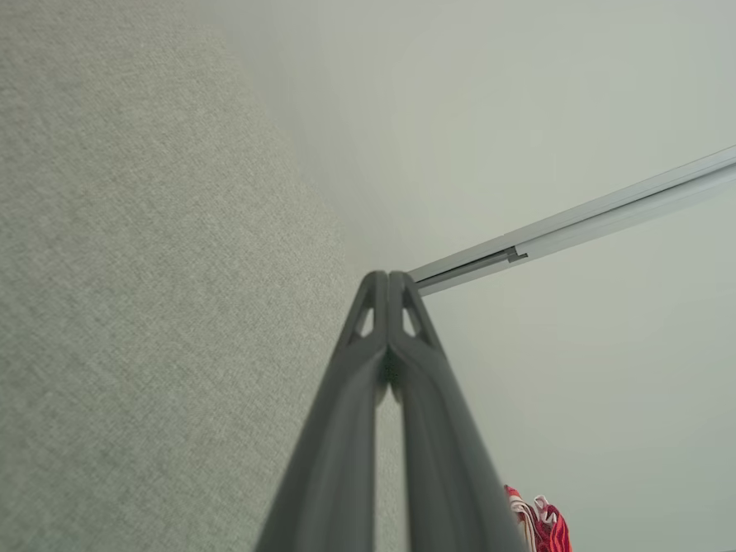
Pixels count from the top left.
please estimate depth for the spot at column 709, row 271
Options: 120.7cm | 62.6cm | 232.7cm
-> 62.6cm
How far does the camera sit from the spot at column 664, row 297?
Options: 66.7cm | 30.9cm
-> 66.7cm
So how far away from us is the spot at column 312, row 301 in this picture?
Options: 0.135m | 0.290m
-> 0.290m
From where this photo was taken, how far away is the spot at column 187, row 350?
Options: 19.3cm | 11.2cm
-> 19.3cm
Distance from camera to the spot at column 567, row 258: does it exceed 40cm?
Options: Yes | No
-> Yes
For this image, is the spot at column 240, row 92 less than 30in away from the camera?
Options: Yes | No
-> Yes
